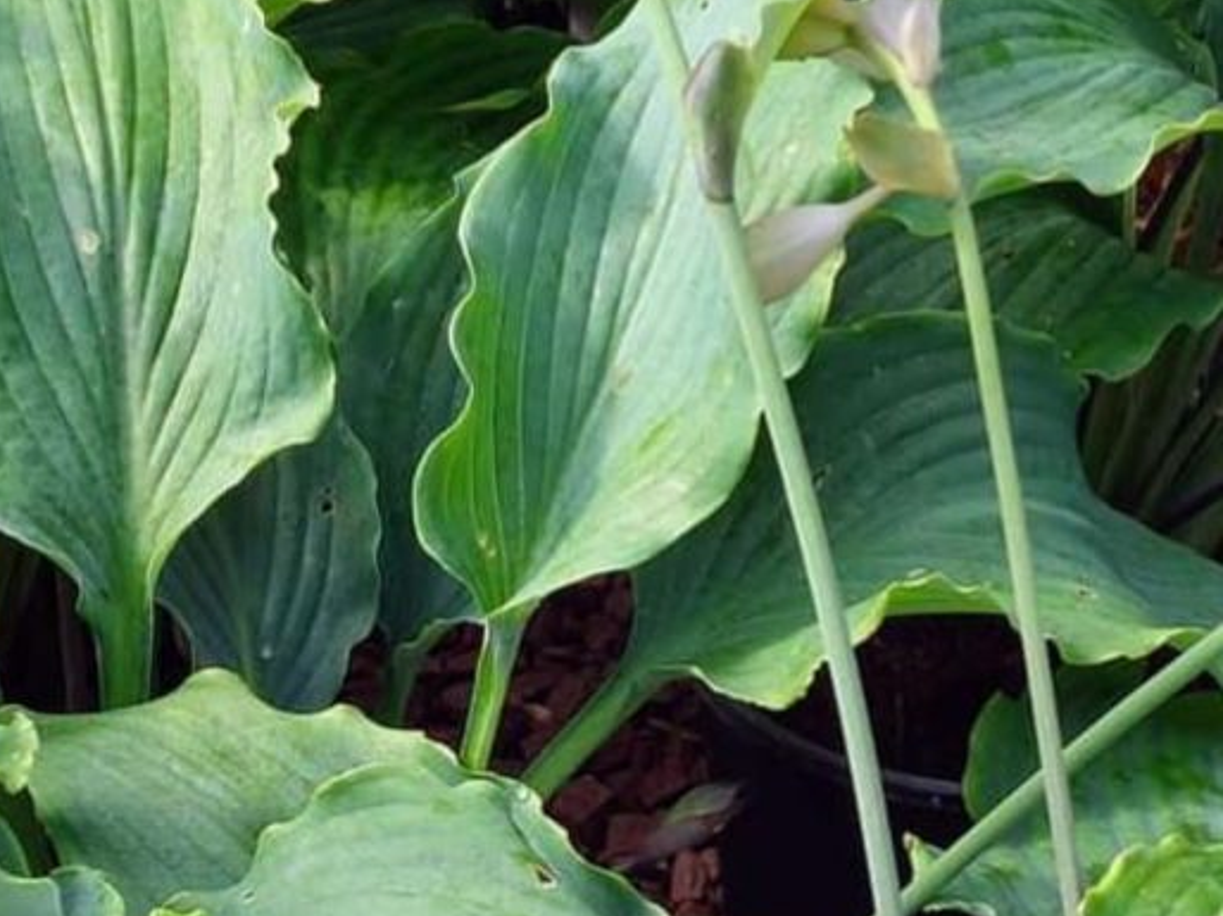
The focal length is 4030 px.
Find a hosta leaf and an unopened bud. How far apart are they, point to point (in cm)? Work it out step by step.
Hosta leaf: pixel (89, 231), depth ≈ 126.0 cm
Unopened bud: pixel (722, 113), depth ≈ 94.8 cm
Offset in the image plane ≈ 15.9 cm
Depth offset = 126.0 - 94.8 = 31.2 cm
Straight-line distance = √(offset in the image plane² + depth offset²) = √(15.9² + 31.2²) = 35.0 cm
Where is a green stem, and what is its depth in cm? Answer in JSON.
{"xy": [1012, 503], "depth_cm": 101.8}
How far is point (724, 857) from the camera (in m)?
1.497
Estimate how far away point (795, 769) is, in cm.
147.1
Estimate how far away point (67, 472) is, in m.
1.241
